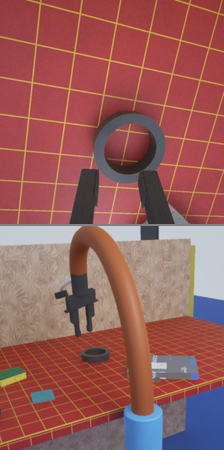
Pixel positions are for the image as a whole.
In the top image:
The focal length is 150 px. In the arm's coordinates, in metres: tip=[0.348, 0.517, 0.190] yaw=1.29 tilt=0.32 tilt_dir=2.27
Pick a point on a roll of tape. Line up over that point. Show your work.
Roll of tape: pixel (144, 163)
Spot straight below the gripper: (103, 137)
Gap right in the picture ≈ 0.061 m
Gap up in the picture ≈ -0.040 m
Picture right, in the arm's axes = (cos(yaw), sin(yaw)) = (cos(1.29), sin(1.29)) = (0.277, 0.961)
Picture up, in the arm's axes = (-sin(yaw), cos(yaw)) = (-0.961, 0.277)
Move = gap right × picture right + gap up × picture up = 0.061 × (0.277, 0.961) + (-0.040) × (-0.961, 0.277) = (0.055, 0.048) m
Target = tip + move = (0.348, 0.517) + (0.055, 0.048) = (0.403, 0.565) m
Length of the move = √(0.055² + 0.048²) = 0.073 m
Lined up before moving (within 0.02 m)? 0.073 ≥ 0.02, so no
